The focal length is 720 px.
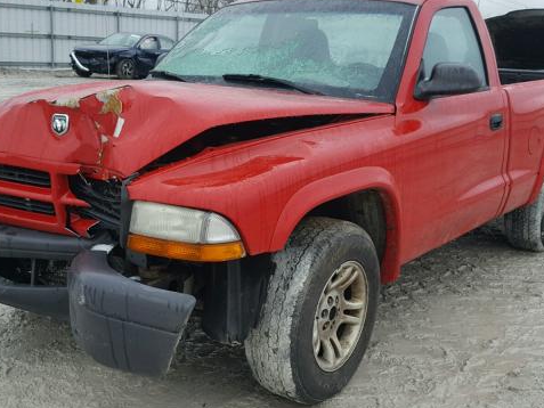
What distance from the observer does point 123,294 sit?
7.97 feet

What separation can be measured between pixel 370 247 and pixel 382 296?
1.37 meters

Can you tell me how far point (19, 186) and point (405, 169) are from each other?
1.72 m

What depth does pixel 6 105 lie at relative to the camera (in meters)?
3.01

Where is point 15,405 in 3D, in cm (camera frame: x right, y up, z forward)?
(-106, -83, 297)

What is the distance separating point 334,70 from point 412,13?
0.56 m

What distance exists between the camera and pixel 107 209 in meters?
2.76

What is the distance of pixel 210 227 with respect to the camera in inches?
97.0

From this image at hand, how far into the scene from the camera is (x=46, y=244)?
9.20 ft

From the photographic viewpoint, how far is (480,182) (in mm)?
4172

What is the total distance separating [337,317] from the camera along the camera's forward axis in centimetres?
314

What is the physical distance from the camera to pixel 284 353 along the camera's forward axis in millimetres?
2782

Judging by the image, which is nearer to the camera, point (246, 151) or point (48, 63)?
point (246, 151)

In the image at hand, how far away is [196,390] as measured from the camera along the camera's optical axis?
3.18m

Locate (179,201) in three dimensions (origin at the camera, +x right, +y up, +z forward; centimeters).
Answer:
(-32, 1, 248)

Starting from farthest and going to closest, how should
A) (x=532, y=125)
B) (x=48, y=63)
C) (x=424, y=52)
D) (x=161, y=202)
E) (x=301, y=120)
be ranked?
(x=48, y=63)
(x=532, y=125)
(x=424, y=52)
(x=301, y=120)
(x=161, y=202)

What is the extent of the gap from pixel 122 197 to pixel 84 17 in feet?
85.3

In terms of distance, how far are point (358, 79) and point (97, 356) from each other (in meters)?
1.88

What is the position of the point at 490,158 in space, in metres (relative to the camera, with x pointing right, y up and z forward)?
(1.28, 0.26, 4.25)

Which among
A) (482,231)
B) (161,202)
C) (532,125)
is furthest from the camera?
(482,231)

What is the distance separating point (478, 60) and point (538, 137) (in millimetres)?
844

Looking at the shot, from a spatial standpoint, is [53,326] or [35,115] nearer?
[35,115]

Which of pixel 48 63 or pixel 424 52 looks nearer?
pixel 424 52
